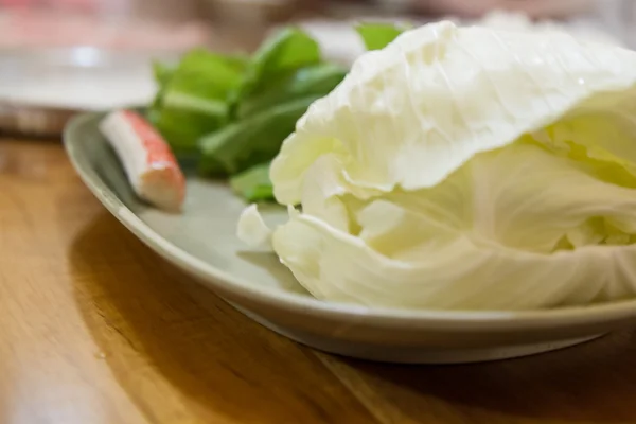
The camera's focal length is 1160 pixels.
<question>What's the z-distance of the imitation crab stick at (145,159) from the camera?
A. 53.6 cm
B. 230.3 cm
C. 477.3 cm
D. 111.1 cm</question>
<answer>A.</answer>
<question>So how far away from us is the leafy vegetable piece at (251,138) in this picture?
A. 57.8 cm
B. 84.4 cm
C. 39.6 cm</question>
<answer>A.</answer>
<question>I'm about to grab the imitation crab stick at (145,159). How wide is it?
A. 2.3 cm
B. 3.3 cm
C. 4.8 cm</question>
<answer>A.</answer>
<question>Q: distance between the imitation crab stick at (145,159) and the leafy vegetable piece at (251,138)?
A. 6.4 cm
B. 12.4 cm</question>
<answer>A.</answer>
